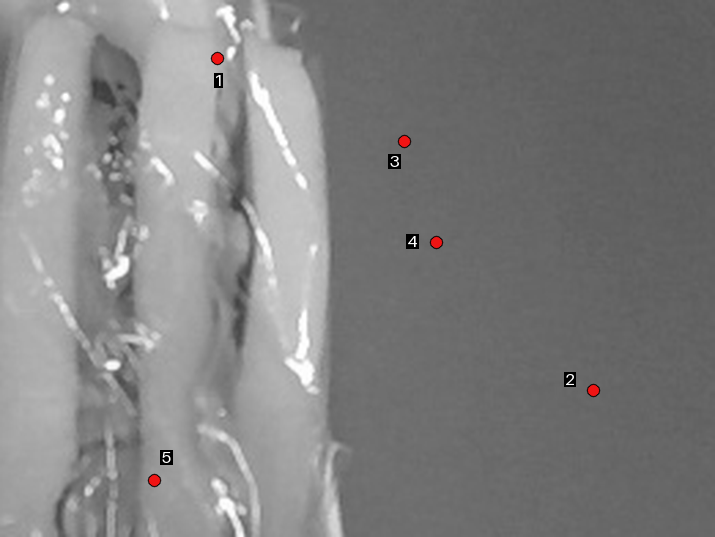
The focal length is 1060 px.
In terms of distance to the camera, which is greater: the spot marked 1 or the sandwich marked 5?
The spot marked 1.
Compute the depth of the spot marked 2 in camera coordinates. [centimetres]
About 28.3cm.
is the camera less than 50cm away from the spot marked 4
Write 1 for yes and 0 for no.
1
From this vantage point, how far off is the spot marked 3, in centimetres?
About 25.3cm.
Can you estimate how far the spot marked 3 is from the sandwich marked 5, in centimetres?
About 14.3cm.
